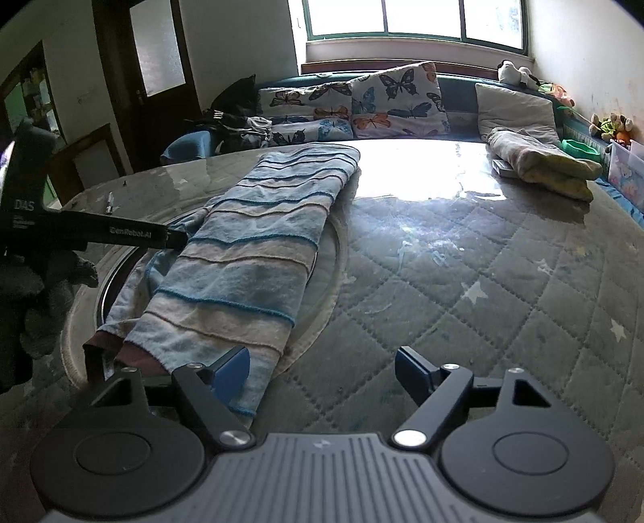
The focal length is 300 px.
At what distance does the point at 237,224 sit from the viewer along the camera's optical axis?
26.0 centimetres

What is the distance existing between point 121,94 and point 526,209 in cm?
279.9

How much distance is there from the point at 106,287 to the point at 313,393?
0.266 m

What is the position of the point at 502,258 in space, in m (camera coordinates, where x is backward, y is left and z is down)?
(-0.239, -0.164, -0.022)

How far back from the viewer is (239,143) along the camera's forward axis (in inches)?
54.46

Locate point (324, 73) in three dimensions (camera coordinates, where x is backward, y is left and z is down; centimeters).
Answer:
(-160.7, -1.1, -133.7)

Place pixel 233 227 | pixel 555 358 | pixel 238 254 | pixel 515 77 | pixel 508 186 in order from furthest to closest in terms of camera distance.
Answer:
pixel 515 77 → pixel 508 186 → pixel 233 227 → pixel 238 254 → pixel 555 358

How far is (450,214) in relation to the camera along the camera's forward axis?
29.8 cm

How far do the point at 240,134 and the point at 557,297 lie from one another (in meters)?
1.552

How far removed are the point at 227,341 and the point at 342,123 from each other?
1.673m

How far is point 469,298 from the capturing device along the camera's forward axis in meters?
0.211

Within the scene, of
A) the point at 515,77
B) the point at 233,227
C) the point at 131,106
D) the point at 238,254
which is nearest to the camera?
the point at 238,254

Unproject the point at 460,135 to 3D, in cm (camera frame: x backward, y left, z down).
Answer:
(-150.8, -81.8, -87.1)

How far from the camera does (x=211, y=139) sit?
1378 millimetres

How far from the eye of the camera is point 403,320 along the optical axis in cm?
20.0

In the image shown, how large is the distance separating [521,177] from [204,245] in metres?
0.402

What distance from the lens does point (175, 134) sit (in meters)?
2.012

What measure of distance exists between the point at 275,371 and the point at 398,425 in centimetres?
8.2

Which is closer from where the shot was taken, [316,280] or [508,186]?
[316,280]

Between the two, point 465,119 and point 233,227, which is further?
point 465,119

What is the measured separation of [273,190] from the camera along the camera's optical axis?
306 mm

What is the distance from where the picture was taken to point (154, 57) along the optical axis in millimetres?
1711
